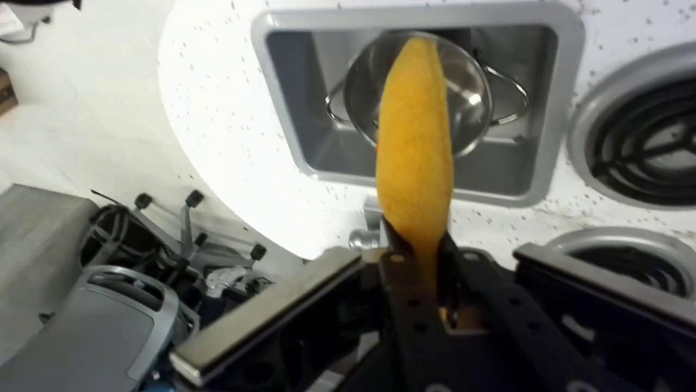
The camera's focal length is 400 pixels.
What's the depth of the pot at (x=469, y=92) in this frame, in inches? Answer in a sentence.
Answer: Measured from the camera, the pot at (x=469, y=92) is 12.9 in away.
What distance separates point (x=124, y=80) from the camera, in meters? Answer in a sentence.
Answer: Point (x=124, y=80) is at a depth of 1.428 m.
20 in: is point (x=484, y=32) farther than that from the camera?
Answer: nope
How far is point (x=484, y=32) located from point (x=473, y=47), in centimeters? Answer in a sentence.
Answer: In the real scene, point (x=484, y=32) and point (x=473, y=47) are separated by 1.5 cm, point to point.
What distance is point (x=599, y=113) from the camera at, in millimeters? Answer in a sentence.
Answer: Relative to the camera, point (x=599, y=113) sits at a depth of 279 mm.
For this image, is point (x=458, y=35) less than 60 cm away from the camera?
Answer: yep
